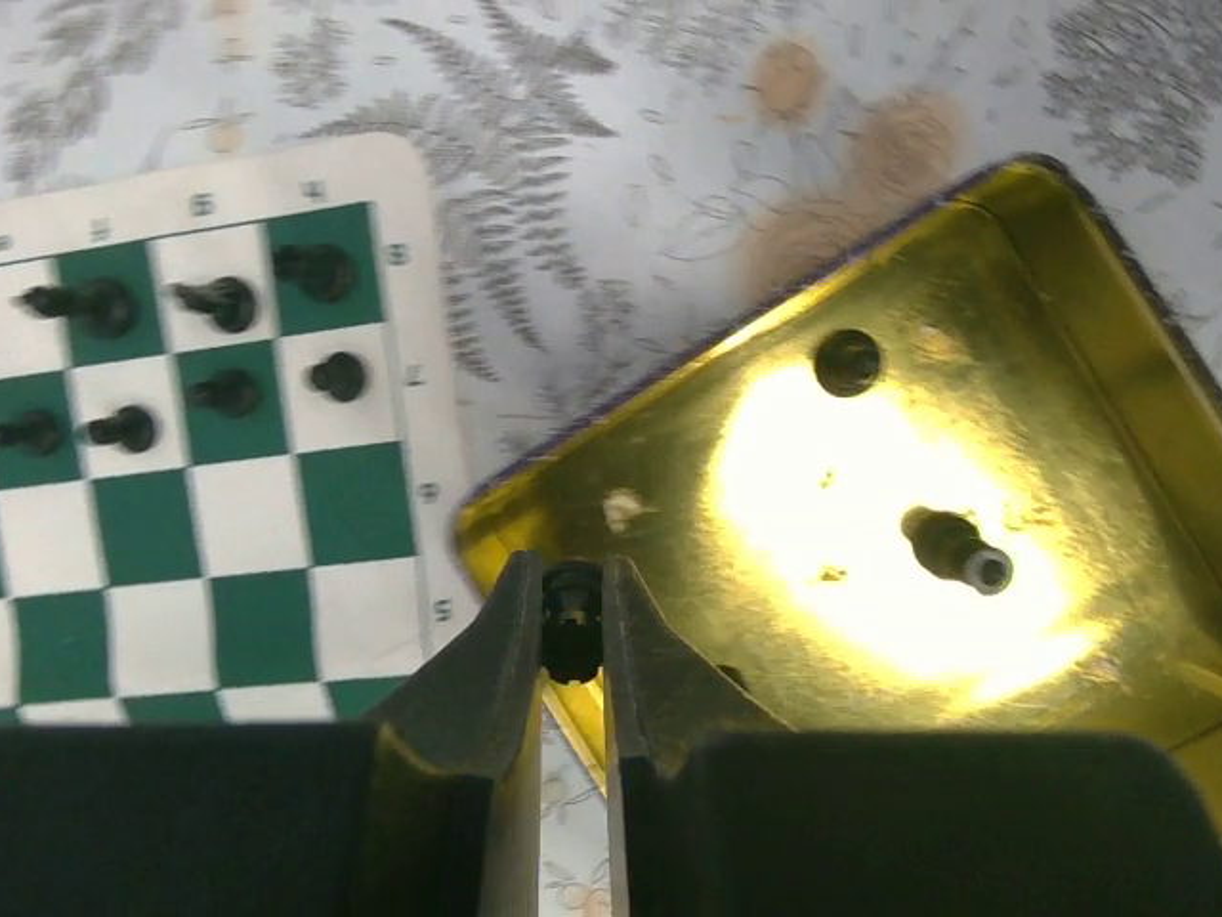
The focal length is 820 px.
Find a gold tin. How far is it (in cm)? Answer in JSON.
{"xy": [1045, 425], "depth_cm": 23.2}
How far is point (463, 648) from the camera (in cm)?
9.8
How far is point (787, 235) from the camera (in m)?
0.240
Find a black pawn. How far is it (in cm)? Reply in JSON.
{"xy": [226, 300], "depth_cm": 25.3}
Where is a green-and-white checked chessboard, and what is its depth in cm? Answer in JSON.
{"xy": [203, 581], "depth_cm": 27.0}
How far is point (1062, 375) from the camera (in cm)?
23.0
